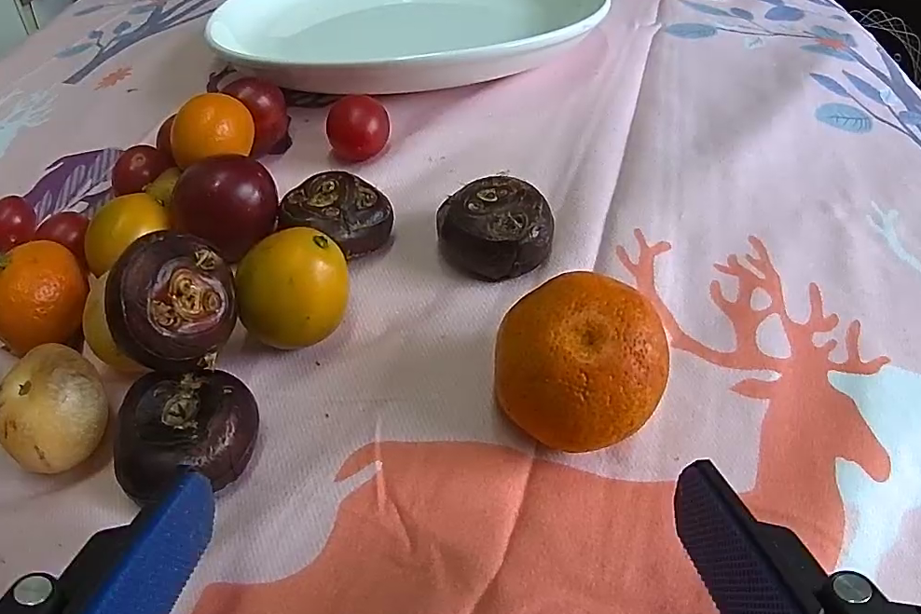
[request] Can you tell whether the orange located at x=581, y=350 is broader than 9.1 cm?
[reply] no
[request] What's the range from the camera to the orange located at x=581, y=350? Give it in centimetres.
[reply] about 13.1 cm
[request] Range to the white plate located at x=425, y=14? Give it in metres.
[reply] about 0.363 m
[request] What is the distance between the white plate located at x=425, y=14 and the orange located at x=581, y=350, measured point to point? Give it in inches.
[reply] about 12.6 in
